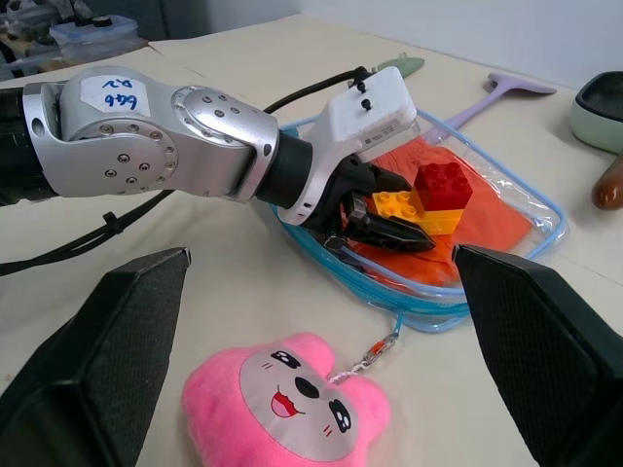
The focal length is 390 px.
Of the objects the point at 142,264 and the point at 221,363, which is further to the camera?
the point at 221,363

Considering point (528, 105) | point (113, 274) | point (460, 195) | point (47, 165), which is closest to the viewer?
point (113, 274)

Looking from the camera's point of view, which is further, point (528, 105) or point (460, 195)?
point (528, 105)

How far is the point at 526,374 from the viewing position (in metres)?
0.071

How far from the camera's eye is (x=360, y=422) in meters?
0.186

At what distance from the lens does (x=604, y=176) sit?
36.0 centimetres

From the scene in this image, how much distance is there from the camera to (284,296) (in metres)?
0.295

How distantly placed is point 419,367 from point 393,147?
14.6 centimetres

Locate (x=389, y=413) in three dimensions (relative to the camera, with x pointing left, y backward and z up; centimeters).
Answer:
(-5.1, -23.1, -10.9)

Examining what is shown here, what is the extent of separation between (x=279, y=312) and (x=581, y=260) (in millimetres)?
259

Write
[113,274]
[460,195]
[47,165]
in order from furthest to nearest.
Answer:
[460,195] > [47,165] > [113,274]

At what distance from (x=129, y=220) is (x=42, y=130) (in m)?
0.130

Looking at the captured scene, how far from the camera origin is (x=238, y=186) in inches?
9.83

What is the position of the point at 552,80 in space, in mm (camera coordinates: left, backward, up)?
(-400, -619, 247)

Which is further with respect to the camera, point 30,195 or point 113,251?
point 113,251

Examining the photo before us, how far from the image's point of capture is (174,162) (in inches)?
8.54

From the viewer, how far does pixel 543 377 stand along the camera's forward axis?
2.62 inches

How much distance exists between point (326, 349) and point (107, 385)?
0.185 meters

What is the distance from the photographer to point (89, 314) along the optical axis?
6.5 centimetres

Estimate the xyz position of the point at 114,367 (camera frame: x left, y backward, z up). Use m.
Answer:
(0.031, -0.062, -0.022)

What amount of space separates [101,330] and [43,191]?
18.4cm

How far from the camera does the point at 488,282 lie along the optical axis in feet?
0.286

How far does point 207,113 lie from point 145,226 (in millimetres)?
165
